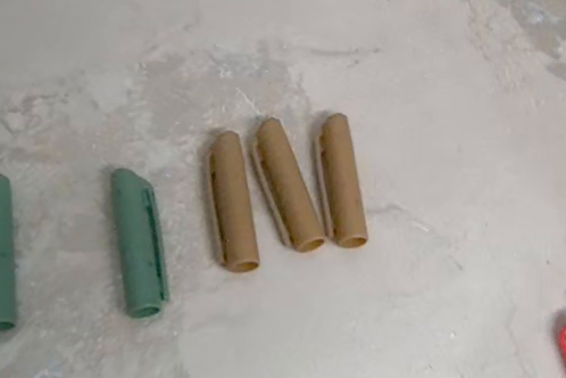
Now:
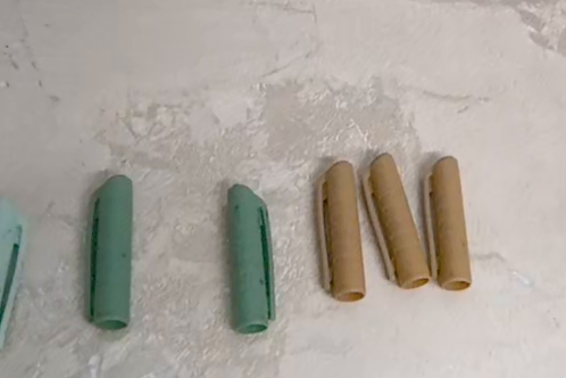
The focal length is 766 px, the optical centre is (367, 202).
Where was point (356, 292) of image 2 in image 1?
[250, 261]
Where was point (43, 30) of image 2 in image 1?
out of view
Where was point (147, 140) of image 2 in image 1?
[24, 135]
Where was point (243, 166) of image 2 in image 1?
[127, 149]
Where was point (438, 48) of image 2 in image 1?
[323, 4]
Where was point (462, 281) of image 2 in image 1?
[358, 238]
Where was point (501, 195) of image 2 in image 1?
[397, 146]
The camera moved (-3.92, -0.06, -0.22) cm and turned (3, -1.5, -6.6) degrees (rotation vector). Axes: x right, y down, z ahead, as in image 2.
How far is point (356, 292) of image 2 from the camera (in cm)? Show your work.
In image 1: (250, 261)
Lens distortion: small, but non-square pixels can throw off triangulation
Estimated depth ~ 31.6 cm
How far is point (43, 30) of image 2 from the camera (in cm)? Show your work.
In image 1: out of view, so can't triangulate
Estimated depth ~ 34.6 cm
